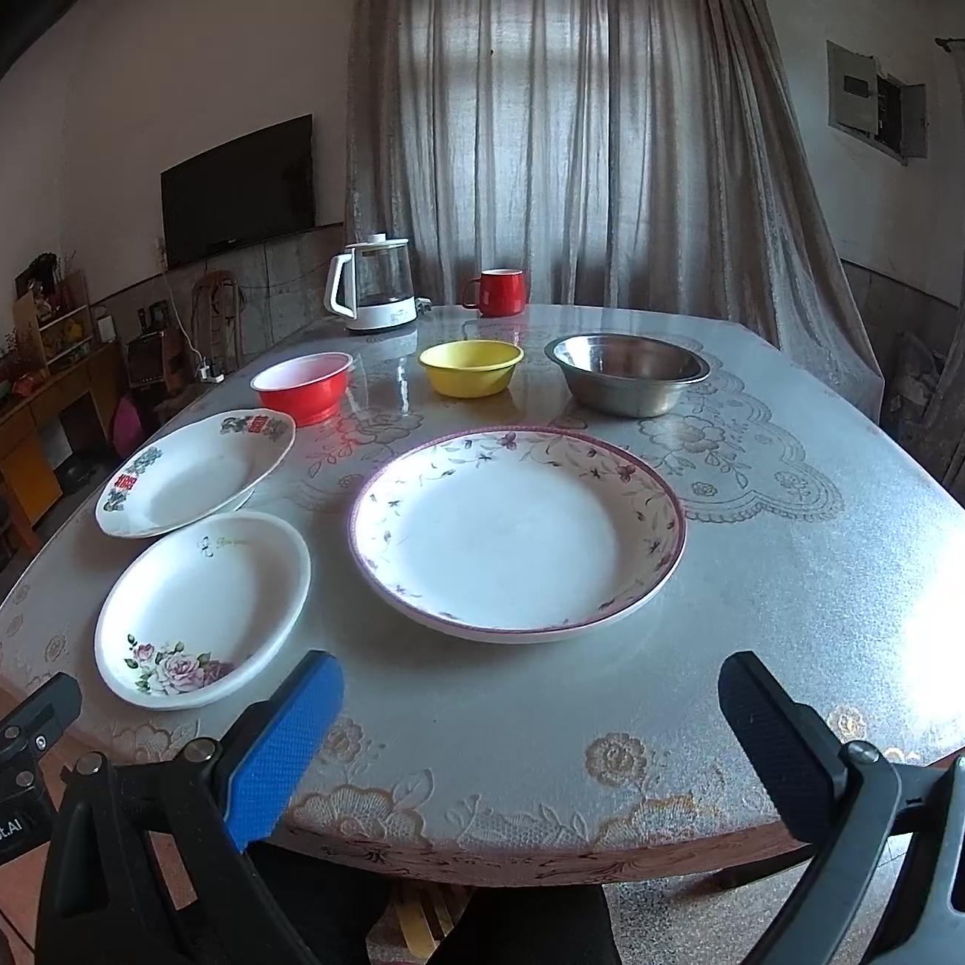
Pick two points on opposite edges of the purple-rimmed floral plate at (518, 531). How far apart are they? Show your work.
True size ≈ 19.9 cm
Opposite edges: (349, 535), (685, 535)
Apparent size = 685 - 349 = 336 px
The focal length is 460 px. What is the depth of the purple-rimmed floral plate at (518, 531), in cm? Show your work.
Distance from the camera = focal length · true size / apparent size = 460 · 19.9 / 336 = 27.2 cm
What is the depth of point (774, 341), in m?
1.580
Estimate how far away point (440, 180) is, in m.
1.528
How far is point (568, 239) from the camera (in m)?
1.705
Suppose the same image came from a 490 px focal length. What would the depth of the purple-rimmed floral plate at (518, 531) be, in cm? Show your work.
Distance from the camera = focal length · true size / apparent size = 490 · 19.9 / 336 = 29.0 cm
